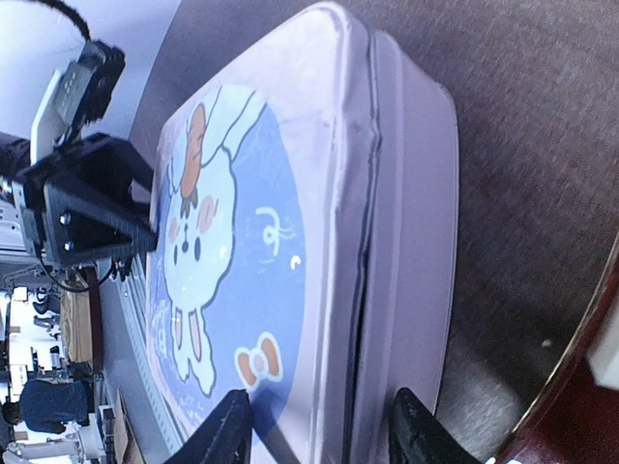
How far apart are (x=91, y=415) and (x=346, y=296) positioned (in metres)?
1.142

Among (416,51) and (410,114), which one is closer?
(410,114)

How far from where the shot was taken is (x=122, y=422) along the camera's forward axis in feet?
1.575

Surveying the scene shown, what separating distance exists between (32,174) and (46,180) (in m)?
0.011

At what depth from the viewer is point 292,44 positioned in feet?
0.308

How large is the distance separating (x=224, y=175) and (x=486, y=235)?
0.100 m

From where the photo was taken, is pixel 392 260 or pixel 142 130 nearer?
pixel 392 260

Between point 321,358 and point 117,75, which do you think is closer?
point 321,358

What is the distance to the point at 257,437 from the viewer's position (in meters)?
0.089

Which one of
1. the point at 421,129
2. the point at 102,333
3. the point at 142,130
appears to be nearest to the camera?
the point at 421,129

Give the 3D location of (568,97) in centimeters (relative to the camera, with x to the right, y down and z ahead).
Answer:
(9.3, -4.9, 8.8)

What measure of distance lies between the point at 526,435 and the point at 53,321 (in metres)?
4.001

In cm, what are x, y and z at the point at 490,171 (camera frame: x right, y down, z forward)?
(6.7, -2.2, 11.1)

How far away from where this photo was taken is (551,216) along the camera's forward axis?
0.094 meters

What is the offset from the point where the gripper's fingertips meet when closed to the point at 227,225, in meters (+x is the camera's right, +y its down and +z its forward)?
(-0.032, -0.056, 0.021)

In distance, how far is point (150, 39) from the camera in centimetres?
48.3

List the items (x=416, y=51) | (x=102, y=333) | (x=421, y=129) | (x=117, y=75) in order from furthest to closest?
(x=102, y=333), (x=117, y=75), (x=416, y=51), (x=421, y=129)

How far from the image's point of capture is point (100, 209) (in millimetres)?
167

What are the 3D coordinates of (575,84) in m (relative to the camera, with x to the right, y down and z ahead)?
(0.096, -0.053, 0.085)

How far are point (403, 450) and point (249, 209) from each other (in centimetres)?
8.6

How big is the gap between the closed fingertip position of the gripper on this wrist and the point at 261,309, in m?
0.036

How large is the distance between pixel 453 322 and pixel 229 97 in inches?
4.99

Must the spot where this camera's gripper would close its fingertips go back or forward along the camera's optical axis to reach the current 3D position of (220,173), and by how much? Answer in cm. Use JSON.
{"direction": "forward", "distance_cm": 2.9}

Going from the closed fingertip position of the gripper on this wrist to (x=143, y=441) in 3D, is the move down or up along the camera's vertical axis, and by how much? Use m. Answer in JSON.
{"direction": "down", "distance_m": 0.295}

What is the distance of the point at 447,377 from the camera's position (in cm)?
11.6

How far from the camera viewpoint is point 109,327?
569 mm

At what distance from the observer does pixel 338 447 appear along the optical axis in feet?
0.240
